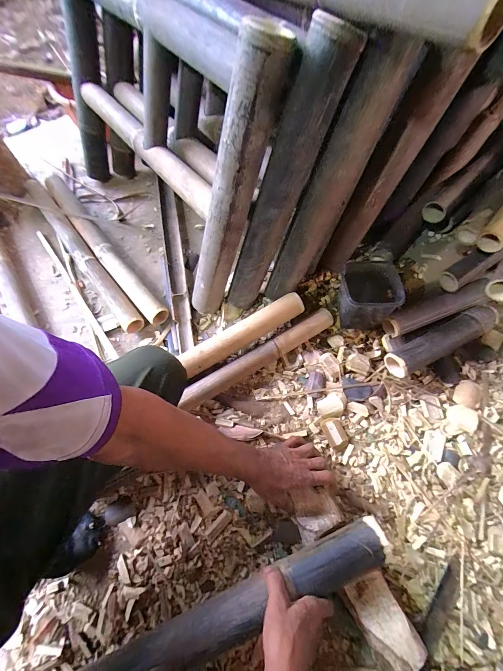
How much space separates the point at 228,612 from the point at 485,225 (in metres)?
0.817

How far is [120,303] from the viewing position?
2.283ft

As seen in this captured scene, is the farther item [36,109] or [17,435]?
[36,109]

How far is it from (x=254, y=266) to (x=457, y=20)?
0.419 m

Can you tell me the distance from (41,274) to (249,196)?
658 mm

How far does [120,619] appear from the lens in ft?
1.608

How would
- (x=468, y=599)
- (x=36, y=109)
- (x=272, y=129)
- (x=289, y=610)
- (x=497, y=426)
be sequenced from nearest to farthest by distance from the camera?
(x=289, y=610) → (x=272, y=129) → (x=468, y=599) → (x=497, y=426) → (x=36, y=109)

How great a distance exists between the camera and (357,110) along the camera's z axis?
415 mm

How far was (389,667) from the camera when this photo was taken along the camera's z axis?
415mm

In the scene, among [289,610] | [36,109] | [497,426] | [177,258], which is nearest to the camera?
[289,610]

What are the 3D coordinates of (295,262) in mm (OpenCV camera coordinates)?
(94, -155, 621)

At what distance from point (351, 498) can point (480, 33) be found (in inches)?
25.53

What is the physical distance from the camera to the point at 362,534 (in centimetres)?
44.9

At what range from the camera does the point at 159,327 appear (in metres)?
0.716

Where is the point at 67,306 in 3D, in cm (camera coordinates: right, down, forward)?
(-47.3, -7.5, 74.7)

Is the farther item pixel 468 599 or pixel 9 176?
pixel 9 176

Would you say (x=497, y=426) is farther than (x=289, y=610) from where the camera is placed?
Yes

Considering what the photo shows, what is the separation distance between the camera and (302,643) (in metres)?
0.353

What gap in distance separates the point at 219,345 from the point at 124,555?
0.421 meters

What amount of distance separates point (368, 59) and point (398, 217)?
0.417 m

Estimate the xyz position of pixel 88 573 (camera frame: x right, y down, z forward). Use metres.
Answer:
(-0.291, 0.427, 0.523)

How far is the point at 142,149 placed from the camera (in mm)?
644

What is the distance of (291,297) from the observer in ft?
2.110
